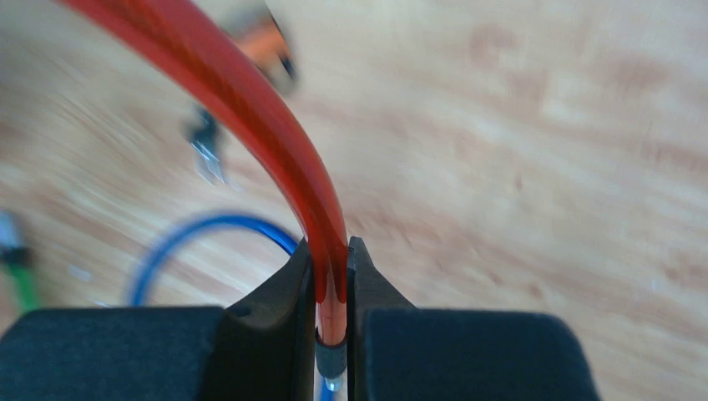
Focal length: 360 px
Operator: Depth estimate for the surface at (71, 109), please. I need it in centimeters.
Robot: Maybe 32.7 centimeters.
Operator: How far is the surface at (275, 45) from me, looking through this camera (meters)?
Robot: Approximately 0.301 meters.
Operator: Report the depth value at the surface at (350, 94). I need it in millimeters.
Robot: Roughly 301 millimeters.
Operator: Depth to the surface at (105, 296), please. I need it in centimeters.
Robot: About 29.8 centimeters from the camera.
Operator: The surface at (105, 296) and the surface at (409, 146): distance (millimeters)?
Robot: The distance is about 281 millimeters.
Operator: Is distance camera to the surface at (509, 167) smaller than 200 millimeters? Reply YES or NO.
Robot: NO
